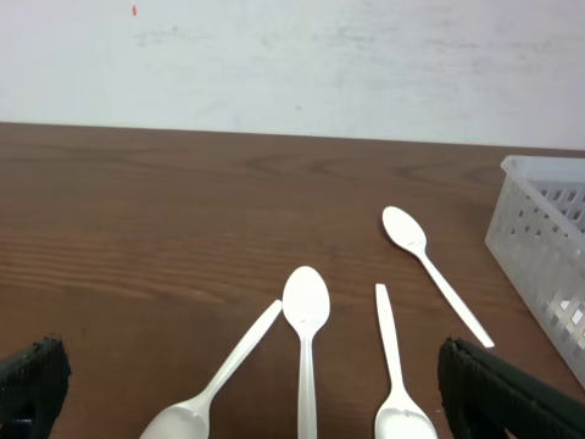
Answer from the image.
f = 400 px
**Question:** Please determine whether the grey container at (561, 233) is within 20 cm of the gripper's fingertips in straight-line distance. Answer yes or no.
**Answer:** No.

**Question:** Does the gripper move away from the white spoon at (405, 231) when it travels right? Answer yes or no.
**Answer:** No.

